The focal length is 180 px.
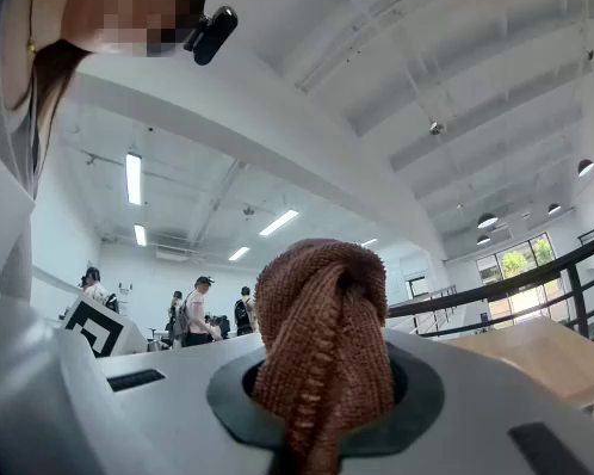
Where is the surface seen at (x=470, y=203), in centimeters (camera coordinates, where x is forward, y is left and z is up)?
(415.4, -554.4, 110.2)

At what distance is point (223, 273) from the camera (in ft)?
22.928

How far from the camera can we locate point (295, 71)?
66.68 inches

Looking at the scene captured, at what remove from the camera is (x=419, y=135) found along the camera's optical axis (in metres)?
2.666

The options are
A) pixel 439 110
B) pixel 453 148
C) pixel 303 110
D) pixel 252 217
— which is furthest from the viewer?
pixel 252 217

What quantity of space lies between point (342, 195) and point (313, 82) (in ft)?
5.006

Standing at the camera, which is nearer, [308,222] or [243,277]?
[308,222]

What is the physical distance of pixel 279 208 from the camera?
4903 millimetres

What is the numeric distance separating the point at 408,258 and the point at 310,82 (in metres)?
6.667

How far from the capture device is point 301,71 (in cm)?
169.3

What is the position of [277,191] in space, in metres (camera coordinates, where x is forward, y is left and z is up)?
(4.208, 0.477, 1.077)

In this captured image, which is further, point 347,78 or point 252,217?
point 252,217

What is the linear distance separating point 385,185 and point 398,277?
4261 millimetres

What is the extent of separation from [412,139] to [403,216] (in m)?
1.573

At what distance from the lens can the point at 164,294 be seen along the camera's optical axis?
5517 millimetres

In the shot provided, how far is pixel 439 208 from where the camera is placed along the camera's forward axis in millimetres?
4756

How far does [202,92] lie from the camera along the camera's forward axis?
1004 millimetres

